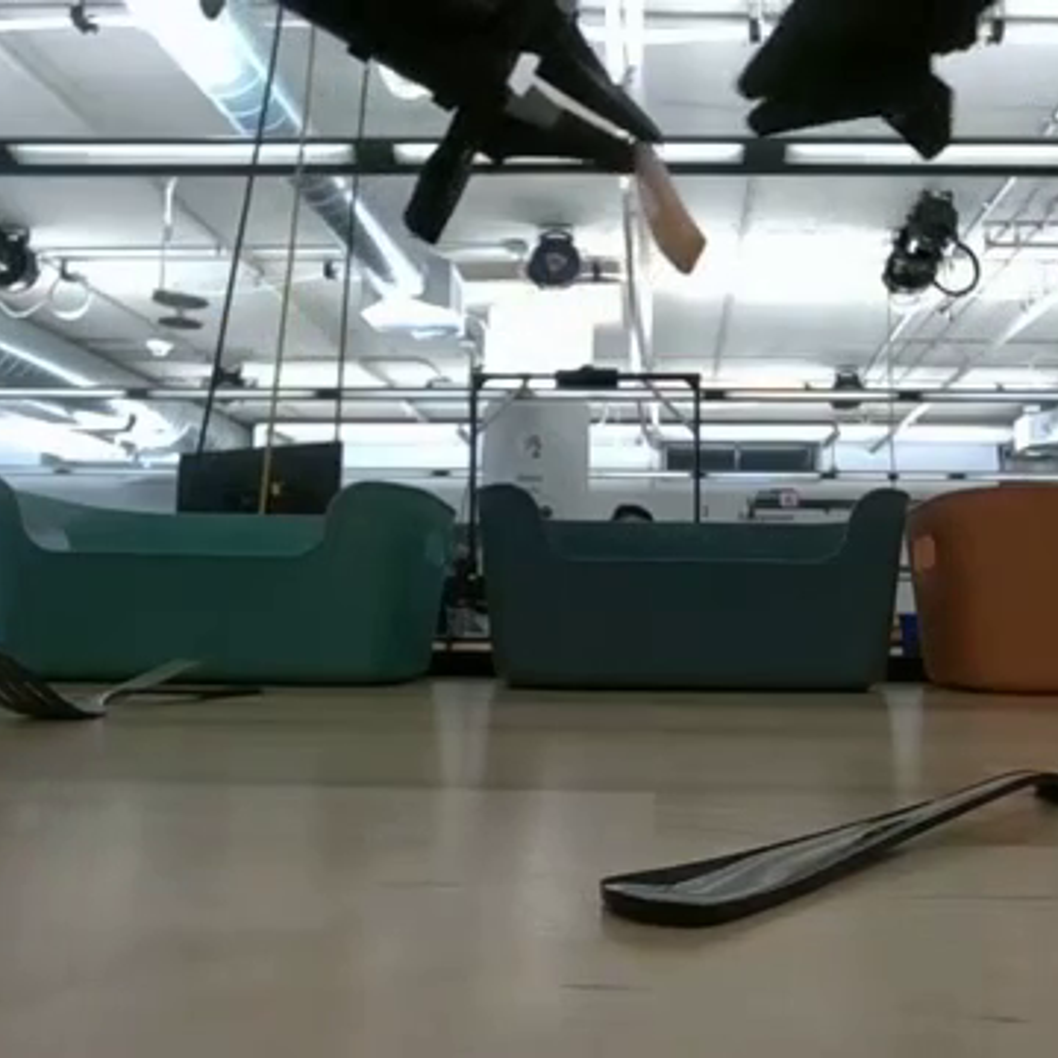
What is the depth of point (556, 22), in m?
0.43
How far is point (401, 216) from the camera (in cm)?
48.2
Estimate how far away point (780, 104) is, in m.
0.44
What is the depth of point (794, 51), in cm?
40.3
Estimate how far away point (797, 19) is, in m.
0.40
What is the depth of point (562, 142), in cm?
46.2
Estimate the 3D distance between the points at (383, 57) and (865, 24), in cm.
21.6
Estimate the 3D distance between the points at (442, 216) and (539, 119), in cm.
6.7
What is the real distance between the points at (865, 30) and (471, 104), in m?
0.19
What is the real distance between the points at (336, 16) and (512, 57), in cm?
7.9
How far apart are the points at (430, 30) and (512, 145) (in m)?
0.06
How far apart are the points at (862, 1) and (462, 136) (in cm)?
19.0
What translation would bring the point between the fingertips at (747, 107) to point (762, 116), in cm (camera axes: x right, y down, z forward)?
0.8, -0.1, 1.0
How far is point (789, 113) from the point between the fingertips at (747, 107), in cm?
2.1
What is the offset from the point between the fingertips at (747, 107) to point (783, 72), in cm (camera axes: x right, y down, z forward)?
1.3, -0.5, -2.3
